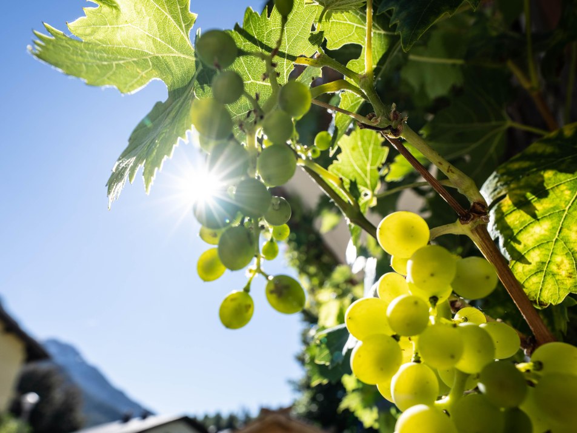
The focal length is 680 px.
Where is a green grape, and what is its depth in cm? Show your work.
Location: (376, 359)
Endpoints: (356, 376), (396, 341)
Size in the image = sqrt((396 - 356)**2 + (376 - 341)**2) = 53 px
True size ~ 1.6 cm
Distance from the camera = focal length * true size / size in the image = 680 * 1.6 / 53 = 20.5 cm
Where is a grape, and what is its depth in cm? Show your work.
Location: (402, 233)
Endpoints: (377, 235), (428, 231)
Size in the image = sqrt((428 - 377)**2 + (235 - 231)**2) = 51 px
True size ~ 1.7 cm
Distance from the camera = focal length * true size / size in the image = 680 * 1.7 / 51 = 22.7 cm
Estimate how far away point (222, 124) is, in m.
0.192
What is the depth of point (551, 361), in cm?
20.2
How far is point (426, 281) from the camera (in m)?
0.206
